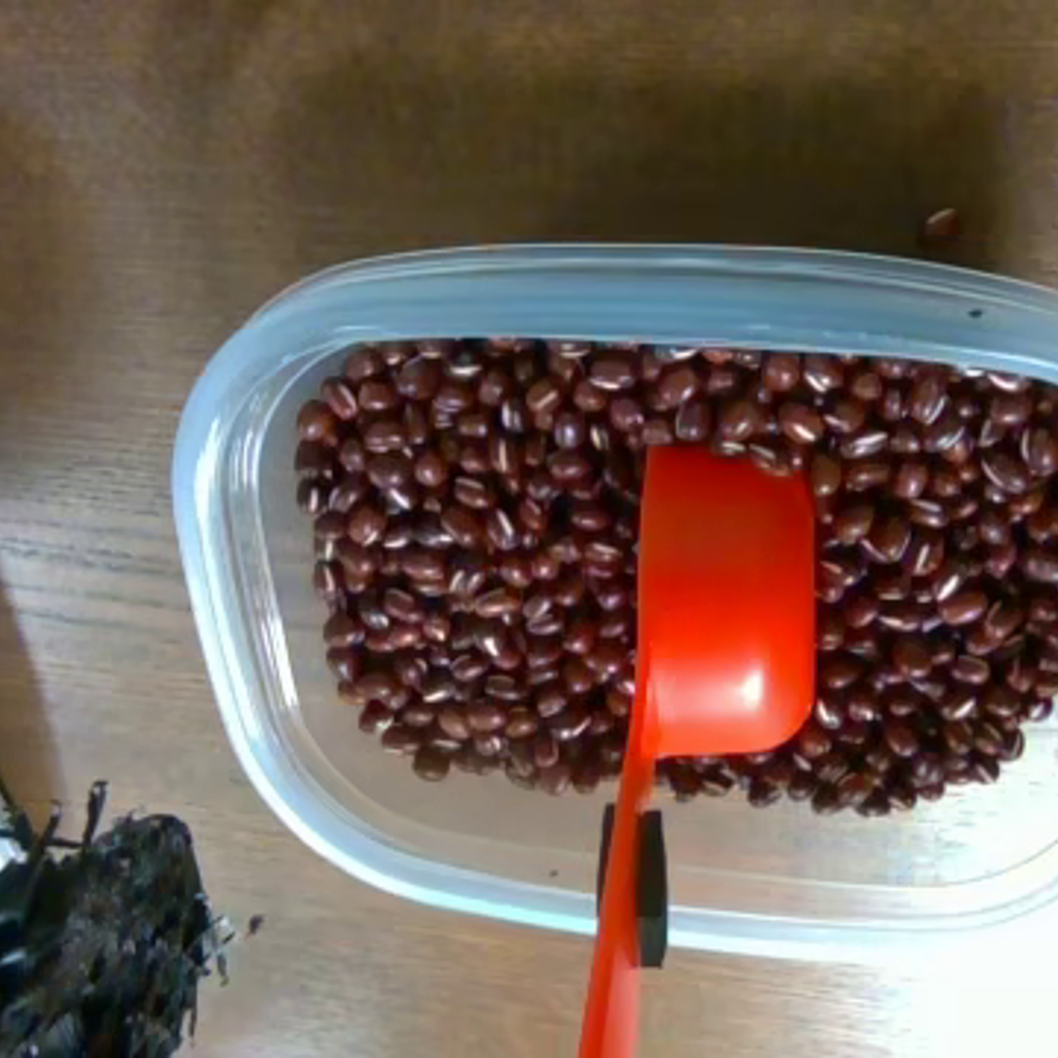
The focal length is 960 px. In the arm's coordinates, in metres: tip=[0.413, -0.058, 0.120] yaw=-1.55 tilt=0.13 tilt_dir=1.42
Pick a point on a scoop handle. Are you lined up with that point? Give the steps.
Scoop handle: at (621, 909)
Going straight down, the gripper lands at: (721, 594)
Offset right in the picture ≈ -0.006 m
Offset up in the picture ≈ -0.017 m
Picture right, in the arm's axes = (cos(yaw), sin(yaw)) = (cos(-1.55), sin(-1.55)) = (0.021, -1.000)
Picture up, in the arm's axes = (-sin(yaw), cos(yaw)) = (1.000, 0.021)
Move = offset right × picture right + offset up × picture up = -0.006 × (0.021, -1.000) + (-0.017) × (1.000, 0.021) = (-0.017, 0.006) m
Target = tip + move = (0.413, -0.058) + (-0.017, 0.006) = (0.396, -0.052) m
Distance to move = √((-0.017)² + 0.006²) = 0.018 m
Lined up (within 0.02 m)? 0.018 < 0.02, so yes
